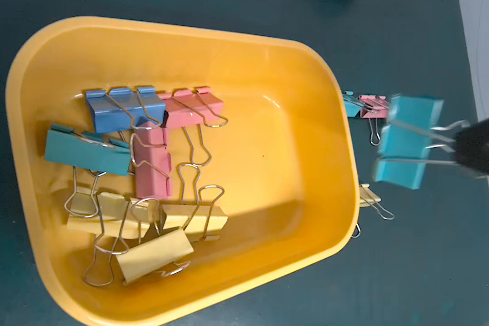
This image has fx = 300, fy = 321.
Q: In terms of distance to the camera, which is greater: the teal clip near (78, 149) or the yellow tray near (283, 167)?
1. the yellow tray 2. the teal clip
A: 1
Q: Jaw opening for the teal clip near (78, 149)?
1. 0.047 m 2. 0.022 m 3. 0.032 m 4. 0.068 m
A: 2
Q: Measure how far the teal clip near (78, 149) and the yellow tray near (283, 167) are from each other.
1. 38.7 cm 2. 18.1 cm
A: 2
